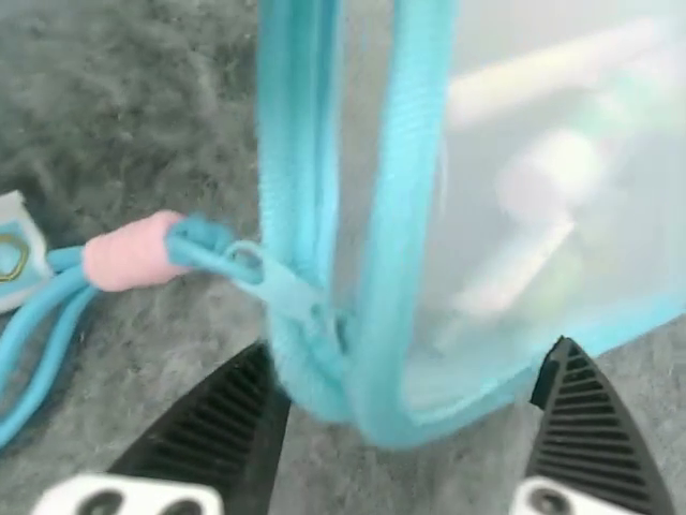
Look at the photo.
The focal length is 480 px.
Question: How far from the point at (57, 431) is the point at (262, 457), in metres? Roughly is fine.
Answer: Looks like 0.09 m.

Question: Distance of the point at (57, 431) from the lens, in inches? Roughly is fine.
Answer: I'd estimate 6 in.

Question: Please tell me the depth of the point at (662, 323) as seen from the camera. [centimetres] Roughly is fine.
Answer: Depth: 21 cm.

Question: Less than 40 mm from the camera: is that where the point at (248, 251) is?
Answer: nope

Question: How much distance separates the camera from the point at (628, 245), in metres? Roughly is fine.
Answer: About 0.20 m from the camera.

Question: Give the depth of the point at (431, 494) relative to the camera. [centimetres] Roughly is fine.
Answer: I'd estimate 18 cm.

